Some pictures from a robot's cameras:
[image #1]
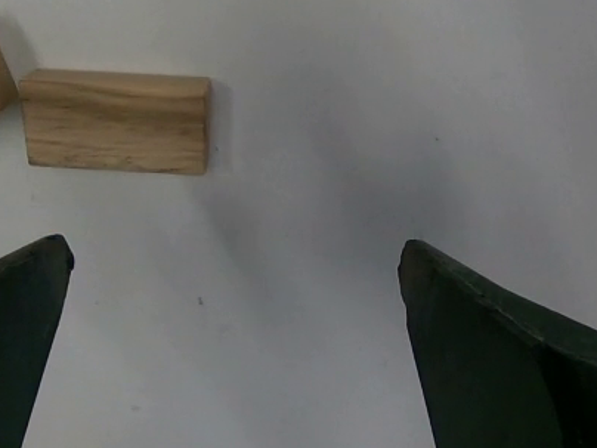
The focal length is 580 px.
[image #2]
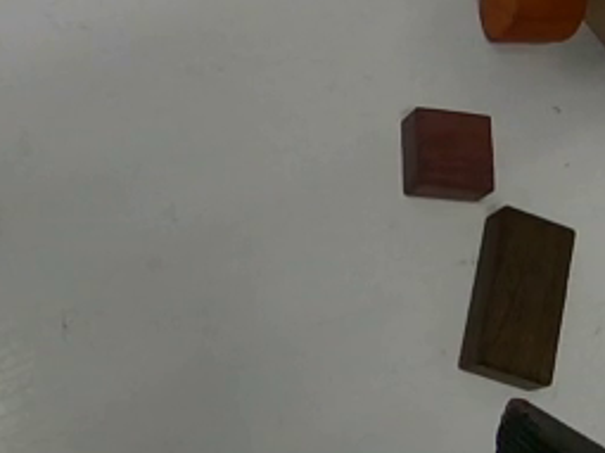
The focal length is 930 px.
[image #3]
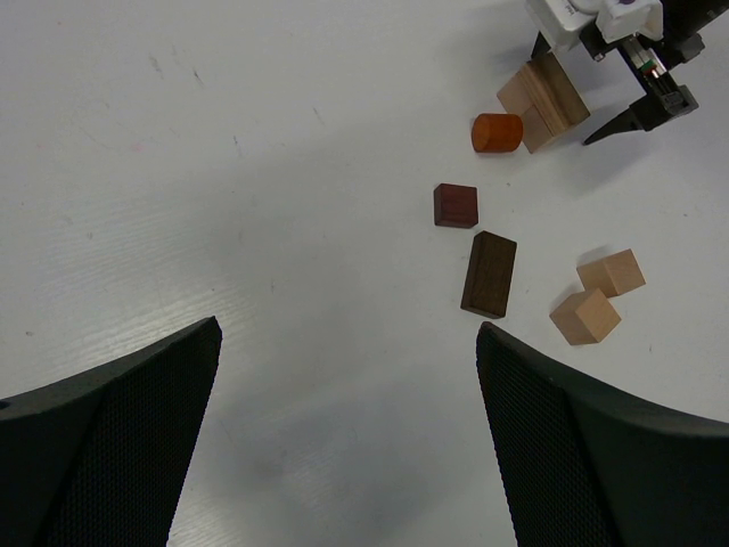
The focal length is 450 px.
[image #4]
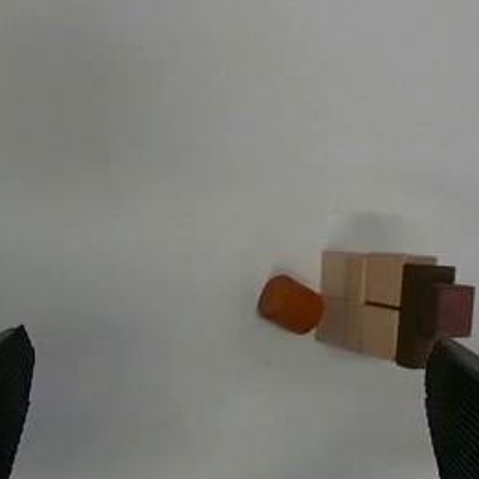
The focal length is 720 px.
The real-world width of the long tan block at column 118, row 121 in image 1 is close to 0.032 metres.
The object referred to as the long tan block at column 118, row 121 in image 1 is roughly 0.059 metres long.
